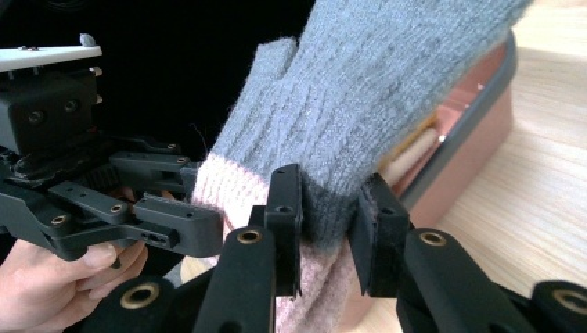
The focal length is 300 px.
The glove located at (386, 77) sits 10 cm from the camera.
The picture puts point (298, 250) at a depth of 7 cm.
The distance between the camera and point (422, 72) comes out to 9 cm.
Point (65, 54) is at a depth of 17 cm.
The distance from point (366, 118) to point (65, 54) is 17 cm.
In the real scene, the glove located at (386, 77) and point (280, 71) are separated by 7 cm, point to point.
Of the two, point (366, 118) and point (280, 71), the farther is point (280, 71).
